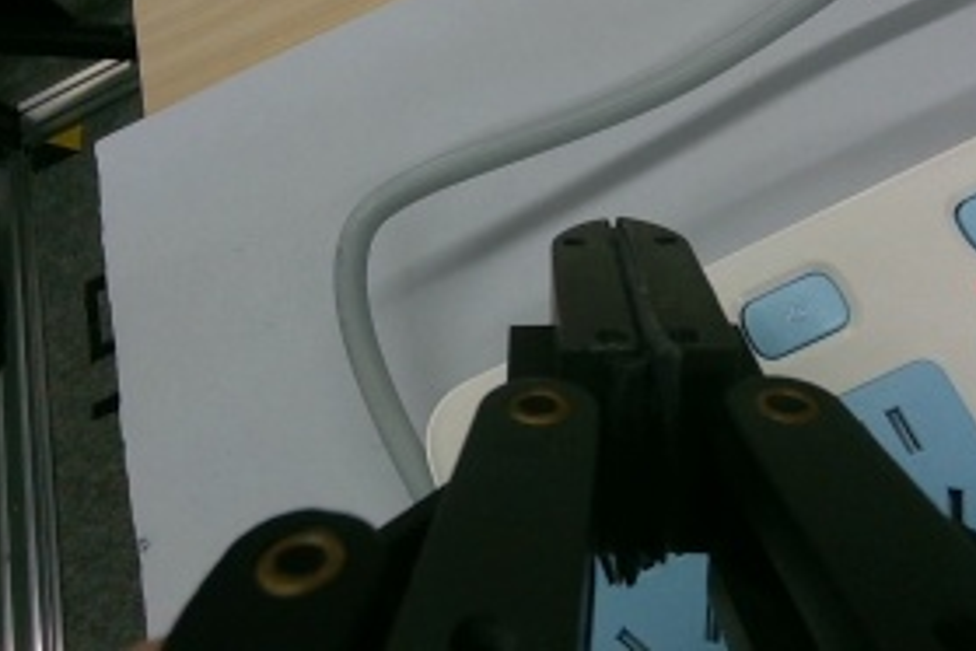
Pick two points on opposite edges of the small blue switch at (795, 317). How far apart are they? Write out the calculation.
Real span ≈ 1.2 cm
Edges: (779, 284), (808, 344)
Apparent span = sqrt((808 - 779)^2 + (344 - 284)^2) = 67 px
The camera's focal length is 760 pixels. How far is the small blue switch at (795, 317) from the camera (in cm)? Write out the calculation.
Distance = focal length * real span / apparent span = 760 * 1.2 / 67 = 13.6 cm
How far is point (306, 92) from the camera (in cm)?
22.1
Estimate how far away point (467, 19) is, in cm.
21.4
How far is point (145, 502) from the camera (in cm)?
19.0
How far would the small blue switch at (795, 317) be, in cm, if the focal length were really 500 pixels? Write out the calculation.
Distance = focal length * real span / apparent span = 500 * 1.2 / 67 = 9.0 cm
